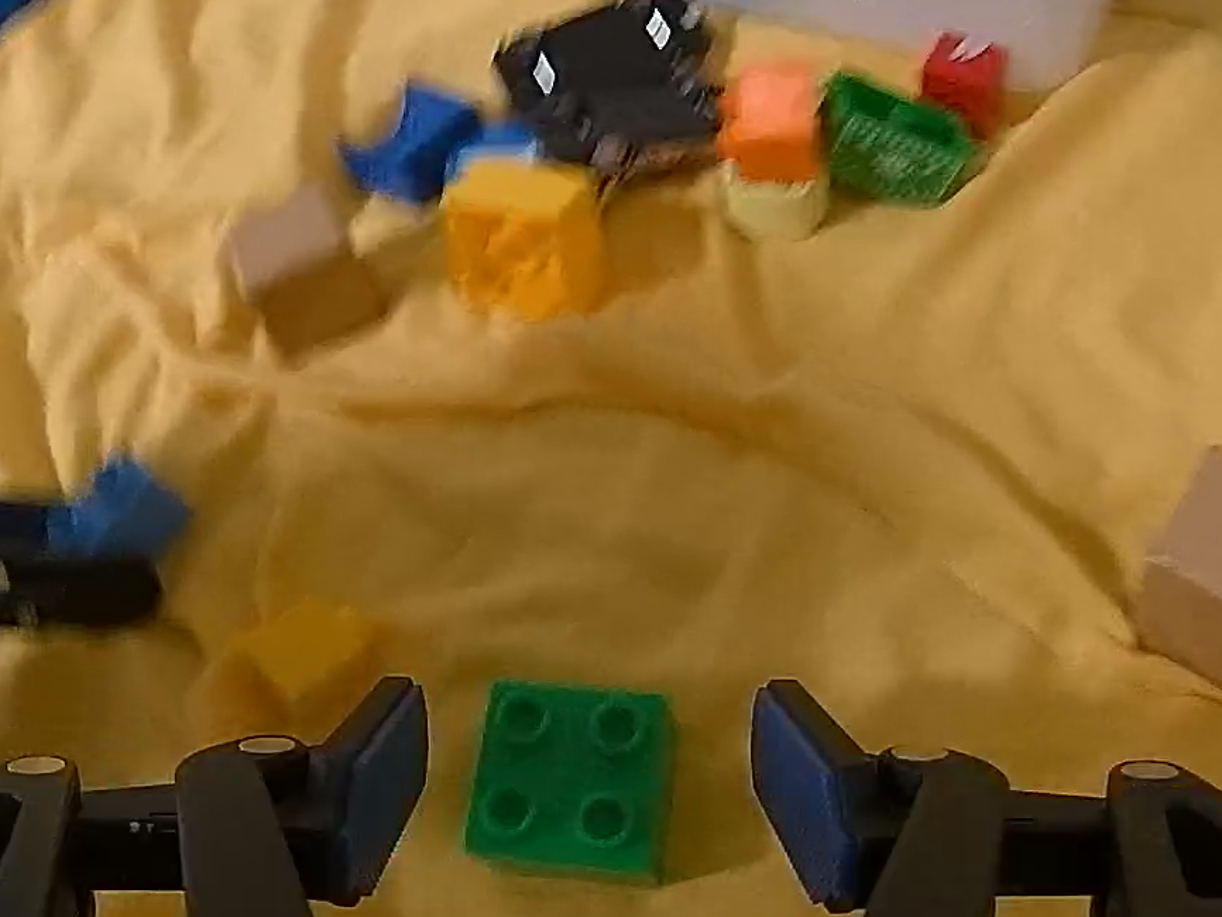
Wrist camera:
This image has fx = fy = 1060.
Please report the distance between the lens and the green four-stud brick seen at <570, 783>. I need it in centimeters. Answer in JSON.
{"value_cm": 15.9}
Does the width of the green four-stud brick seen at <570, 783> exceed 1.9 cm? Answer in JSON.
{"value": true}
